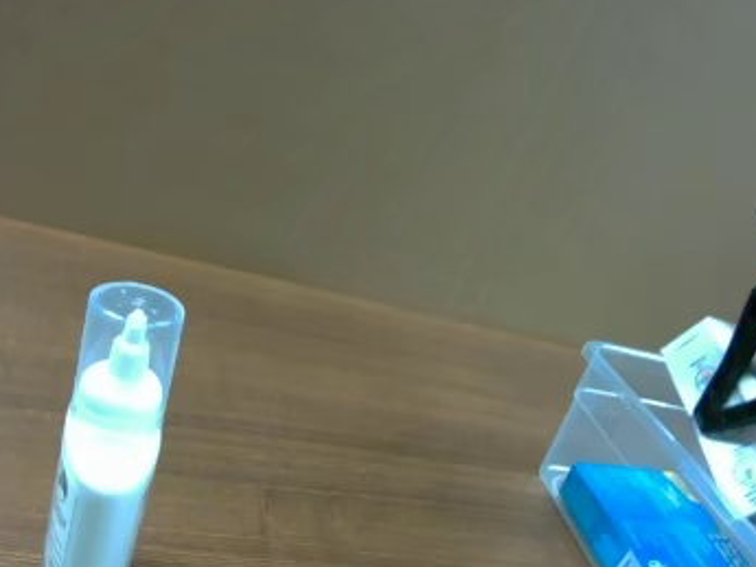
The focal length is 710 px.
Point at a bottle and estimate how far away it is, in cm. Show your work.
Pixel: (110, 452)
Edges: (59, 465), (150, 482)
Apparent span = √((150 − 59)² + (482 − 465)²) = 93 px
Physical span ≈ 2.8 cm
Distance = focal length × physical span ÷ apparent span = 710 × 2.8 ÷ 93 = 21.4 cm
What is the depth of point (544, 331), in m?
0.702
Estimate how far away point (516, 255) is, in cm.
64.8
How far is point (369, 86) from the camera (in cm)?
54.7
